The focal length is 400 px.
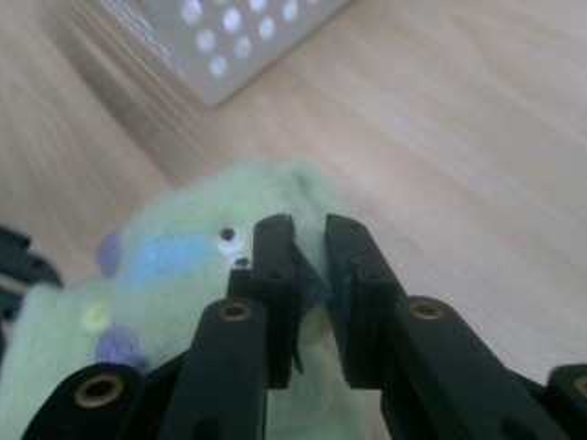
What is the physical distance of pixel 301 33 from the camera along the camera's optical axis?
8.15 inches

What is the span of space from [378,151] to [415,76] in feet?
0.143

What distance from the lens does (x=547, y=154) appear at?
0.158 m

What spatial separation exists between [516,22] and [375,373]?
0.185 meters

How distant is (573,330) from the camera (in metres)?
0.132

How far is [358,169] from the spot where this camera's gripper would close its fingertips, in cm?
7.2

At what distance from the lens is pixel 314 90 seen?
0.198m

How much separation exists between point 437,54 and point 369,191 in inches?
3.09

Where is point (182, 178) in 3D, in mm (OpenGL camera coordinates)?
(-55, 20, -193)

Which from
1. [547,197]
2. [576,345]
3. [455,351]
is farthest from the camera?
[547,197]

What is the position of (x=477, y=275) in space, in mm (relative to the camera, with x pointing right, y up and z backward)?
(65, -20, -145)

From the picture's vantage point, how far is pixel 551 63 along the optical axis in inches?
6.89

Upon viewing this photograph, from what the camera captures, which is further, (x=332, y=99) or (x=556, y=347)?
(x=332, y=99)

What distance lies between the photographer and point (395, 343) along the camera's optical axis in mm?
67

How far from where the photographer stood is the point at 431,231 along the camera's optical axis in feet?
0.509

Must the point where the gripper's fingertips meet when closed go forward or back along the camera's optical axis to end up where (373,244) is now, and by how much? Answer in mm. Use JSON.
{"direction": "back", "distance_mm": 24}

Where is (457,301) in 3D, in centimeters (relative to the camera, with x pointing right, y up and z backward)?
(5.7, -2.9, -14.3)

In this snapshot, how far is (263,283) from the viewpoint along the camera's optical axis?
0.243 ft

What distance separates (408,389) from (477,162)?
0.408 feet

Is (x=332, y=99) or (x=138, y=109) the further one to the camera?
(x=138, y=109)

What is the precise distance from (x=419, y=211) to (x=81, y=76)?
223 millimetres

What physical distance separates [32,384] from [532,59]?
0.213 metres

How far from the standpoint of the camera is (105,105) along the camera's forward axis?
9.05 inches

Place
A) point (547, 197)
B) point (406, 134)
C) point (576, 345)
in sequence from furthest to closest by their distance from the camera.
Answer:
point (406, 134) > point (547, 197) > point (576, 345)

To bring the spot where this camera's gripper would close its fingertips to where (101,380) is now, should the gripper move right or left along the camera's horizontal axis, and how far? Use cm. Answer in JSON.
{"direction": "left", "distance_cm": 2.9}

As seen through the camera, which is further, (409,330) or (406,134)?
(406,134)

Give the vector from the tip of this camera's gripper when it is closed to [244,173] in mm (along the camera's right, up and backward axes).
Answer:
(-17, 21, -9)
